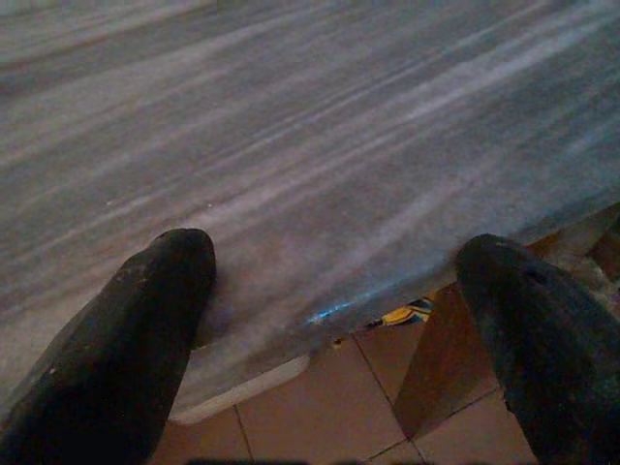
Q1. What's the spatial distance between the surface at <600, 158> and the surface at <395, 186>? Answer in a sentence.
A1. A string stretched from the surface at <600, 158> to the surface at <395, 186> would measure 69 millimeters.

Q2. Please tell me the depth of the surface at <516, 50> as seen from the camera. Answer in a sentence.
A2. The surface at <516, 50> sits 173 millimeters from the camera.

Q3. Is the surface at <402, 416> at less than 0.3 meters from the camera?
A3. Nope.

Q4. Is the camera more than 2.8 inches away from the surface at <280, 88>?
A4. Yep.

